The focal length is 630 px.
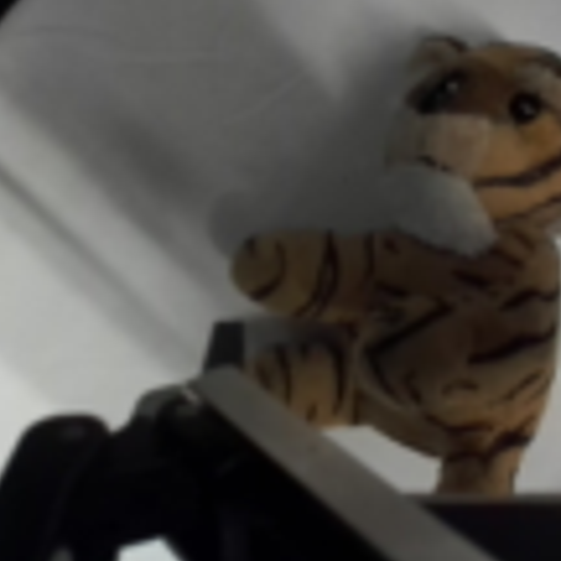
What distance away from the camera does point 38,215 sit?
20.9 cm

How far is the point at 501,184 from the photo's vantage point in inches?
5.68

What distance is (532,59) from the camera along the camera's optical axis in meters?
0.144

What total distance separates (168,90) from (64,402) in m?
0.119

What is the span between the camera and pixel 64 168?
0.669ft

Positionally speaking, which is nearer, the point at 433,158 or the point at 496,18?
the point at 433,158

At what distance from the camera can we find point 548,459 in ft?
0.774

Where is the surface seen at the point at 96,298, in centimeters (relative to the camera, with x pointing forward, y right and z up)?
(21.9, -6.4, -0.6)

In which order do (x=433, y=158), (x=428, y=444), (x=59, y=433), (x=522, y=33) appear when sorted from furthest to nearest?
(x=522, y=33) → (x=428, y=444) → (x=433, y=158) → (x=59, y=433)

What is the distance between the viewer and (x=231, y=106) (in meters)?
0.196

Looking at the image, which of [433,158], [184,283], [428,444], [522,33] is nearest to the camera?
[433,158]

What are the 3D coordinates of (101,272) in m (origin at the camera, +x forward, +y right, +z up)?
(0.215, -0.061, 0.003)

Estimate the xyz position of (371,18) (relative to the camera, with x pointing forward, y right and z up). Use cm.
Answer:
(18.6, 2.8, 8.0)

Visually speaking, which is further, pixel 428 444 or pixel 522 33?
pixel 522 33

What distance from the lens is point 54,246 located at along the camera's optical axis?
0.213 meters

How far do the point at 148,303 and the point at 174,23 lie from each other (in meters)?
0.093

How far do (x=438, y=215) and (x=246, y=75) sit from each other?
80mm

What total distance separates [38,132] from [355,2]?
10.7cm

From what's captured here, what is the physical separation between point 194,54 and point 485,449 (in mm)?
141

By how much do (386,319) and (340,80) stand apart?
79mm

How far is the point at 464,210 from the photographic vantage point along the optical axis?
0.148 m

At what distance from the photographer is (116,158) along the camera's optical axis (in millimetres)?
202
